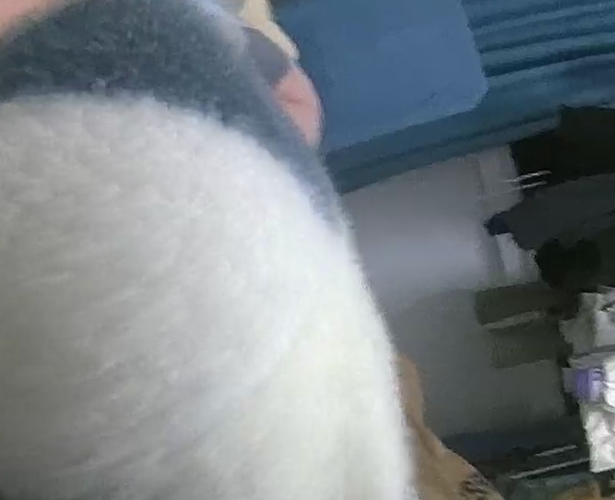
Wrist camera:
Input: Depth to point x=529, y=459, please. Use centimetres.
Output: 180.4 centimetres
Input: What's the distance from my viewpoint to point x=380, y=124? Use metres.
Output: 1.578 metres
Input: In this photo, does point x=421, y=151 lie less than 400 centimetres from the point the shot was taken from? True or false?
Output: True
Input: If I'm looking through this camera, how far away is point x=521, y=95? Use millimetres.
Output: 2278 millimetres
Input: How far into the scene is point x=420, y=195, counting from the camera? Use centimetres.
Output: 254.1 centimetres
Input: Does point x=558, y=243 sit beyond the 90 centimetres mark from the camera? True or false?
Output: True
